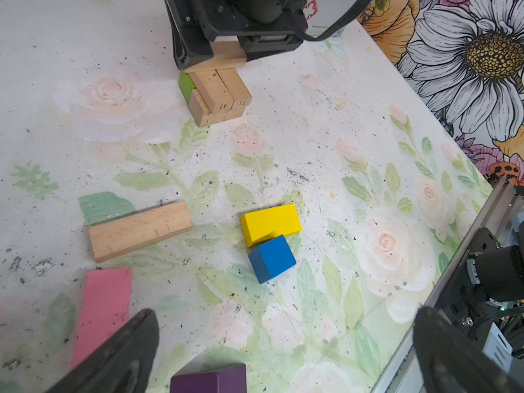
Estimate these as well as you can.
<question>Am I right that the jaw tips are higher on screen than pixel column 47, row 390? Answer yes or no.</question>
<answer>Yes</answer>
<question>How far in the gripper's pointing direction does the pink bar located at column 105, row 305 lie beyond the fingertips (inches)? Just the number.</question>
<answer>2.7</answer>
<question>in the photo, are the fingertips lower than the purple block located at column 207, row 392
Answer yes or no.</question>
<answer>No</answer>
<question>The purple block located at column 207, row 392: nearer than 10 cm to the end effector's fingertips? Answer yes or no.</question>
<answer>No</answer>
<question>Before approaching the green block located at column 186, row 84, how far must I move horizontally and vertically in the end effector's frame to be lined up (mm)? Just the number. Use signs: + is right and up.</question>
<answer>-113, 37</answer>
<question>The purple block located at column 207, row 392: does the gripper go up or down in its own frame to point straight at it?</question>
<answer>down</answer>
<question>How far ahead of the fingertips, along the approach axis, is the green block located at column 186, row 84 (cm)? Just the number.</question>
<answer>25.6</answer>
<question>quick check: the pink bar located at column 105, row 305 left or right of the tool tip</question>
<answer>left</answer>
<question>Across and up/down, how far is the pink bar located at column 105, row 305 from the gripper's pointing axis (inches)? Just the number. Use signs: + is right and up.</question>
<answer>-5.1, -3.0</answer>
